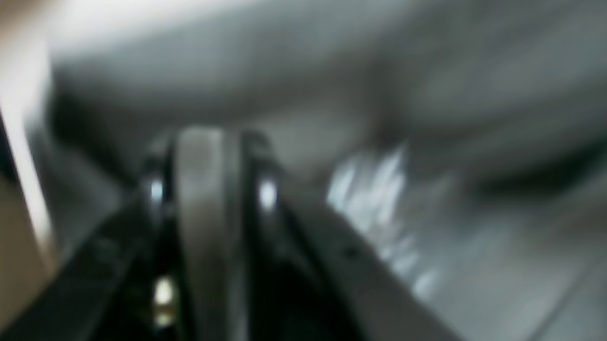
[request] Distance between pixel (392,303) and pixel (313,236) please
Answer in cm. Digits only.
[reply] 1.8
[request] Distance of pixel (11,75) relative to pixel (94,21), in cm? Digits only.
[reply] 4.1
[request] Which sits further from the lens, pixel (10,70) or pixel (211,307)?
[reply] pixel (10,70)
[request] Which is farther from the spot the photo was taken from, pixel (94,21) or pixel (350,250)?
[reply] pixel (94,21)
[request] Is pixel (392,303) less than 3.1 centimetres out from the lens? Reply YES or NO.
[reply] NO
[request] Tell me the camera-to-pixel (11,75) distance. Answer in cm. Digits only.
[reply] 20.4
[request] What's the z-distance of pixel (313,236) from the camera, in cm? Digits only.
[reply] 8.5
